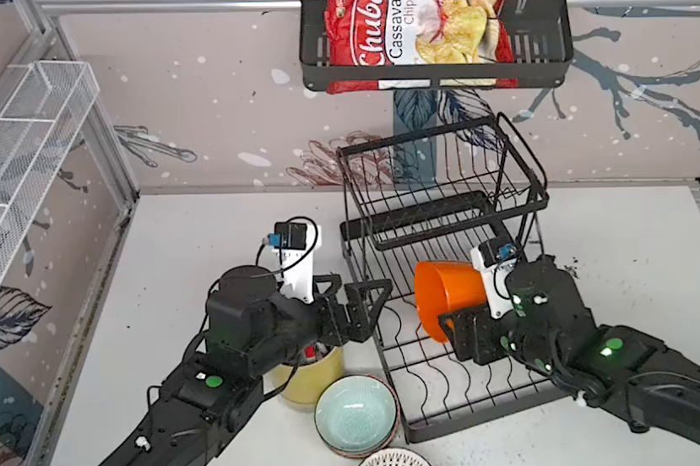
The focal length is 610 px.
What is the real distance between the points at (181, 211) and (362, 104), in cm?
42.1
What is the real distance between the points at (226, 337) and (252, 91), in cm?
64.1
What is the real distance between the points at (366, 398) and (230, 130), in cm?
59.1
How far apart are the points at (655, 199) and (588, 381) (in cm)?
73.2
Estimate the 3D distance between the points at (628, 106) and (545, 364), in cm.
68.1
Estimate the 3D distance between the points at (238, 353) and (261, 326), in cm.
3.4
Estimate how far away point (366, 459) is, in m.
0.799
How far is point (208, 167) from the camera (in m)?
1.239
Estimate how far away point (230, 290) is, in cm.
59.8
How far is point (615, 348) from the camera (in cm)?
59.5
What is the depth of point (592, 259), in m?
1.119
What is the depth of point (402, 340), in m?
0.984
